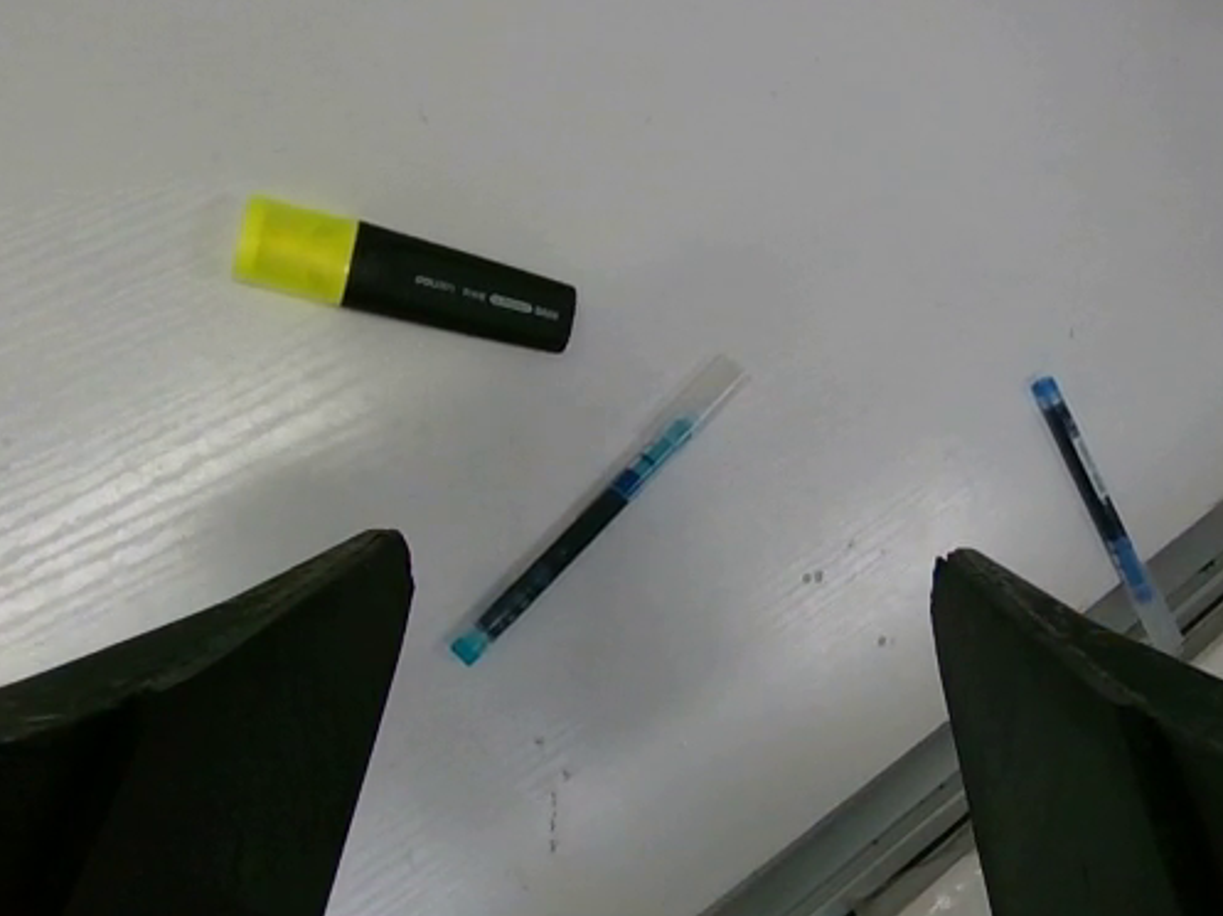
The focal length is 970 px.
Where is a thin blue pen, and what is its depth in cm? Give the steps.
Pixel: (685, 419)
Endpoints: (459, 659), (735, 364)
Apparent size = sqrt((735 - 459)^2 + (659 - 364)^2) = 404 px
Actual size: about 14.2 cm
Distance = focal length * actual size / apparent size = 970 * 14.2 / 404 = 34.1 cm
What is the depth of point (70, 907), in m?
0.07
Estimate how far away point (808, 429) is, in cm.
37.1
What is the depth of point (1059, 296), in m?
0.42
